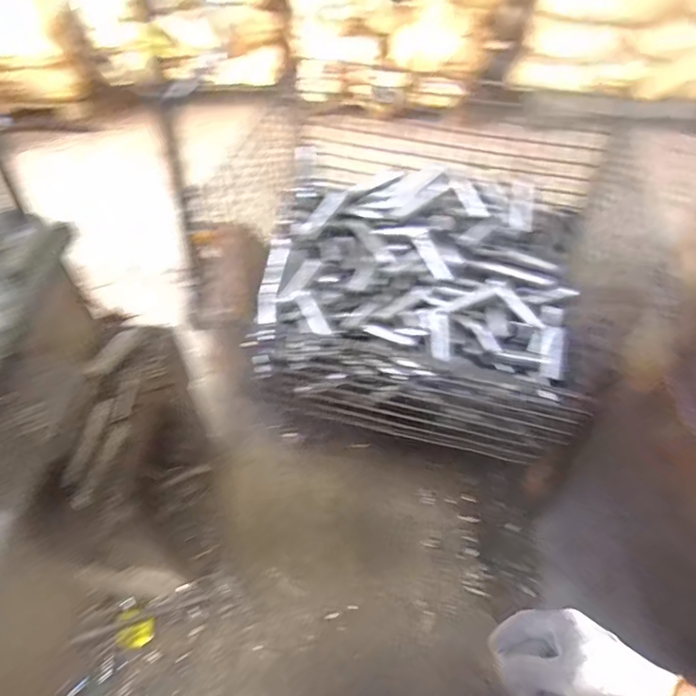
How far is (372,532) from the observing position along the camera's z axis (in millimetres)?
1435

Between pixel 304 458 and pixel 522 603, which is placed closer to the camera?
pixel 522 603

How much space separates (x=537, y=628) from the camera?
469mm

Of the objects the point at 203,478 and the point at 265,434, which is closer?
the point at 203,478

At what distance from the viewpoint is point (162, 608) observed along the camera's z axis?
1273mm

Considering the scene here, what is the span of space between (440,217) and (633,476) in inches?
37.06

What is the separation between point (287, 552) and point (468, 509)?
55.3cm

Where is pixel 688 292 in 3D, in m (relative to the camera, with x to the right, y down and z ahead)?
(0.631, -0.100, 0.952)

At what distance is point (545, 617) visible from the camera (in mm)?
464

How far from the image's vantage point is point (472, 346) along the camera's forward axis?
4.921ft

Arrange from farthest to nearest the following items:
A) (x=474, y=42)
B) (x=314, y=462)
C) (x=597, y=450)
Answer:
(x=474, y=42) > (x=314, y=462) > (x=597, y=450)

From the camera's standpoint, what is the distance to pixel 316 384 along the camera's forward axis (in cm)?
142.8

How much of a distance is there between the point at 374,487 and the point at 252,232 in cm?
85.4

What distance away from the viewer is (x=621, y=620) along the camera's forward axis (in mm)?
1235

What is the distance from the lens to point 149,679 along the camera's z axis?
115.5 centimetres

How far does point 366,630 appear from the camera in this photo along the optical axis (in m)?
1.26

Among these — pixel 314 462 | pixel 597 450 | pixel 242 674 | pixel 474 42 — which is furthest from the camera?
pixel 474 42

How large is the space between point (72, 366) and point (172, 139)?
71.5 cm

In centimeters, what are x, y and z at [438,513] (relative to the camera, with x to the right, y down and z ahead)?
(27.4, 50.3, 147.9)

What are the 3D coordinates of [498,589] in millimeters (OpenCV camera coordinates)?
(411, 663, 1330)

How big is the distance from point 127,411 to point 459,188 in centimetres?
118.1

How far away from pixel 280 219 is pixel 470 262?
24.45 inches

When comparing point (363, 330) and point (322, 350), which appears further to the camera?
point (363, 330)
